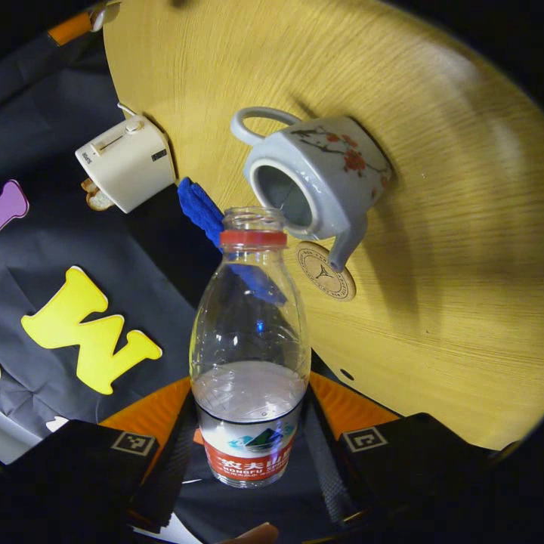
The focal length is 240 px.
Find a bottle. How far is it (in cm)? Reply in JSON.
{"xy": [248, 346], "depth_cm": 9.4}
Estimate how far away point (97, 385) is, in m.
0.539
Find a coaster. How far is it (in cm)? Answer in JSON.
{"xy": [335, 282], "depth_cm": 29.6}
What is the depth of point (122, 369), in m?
0.556
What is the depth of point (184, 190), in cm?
44.3
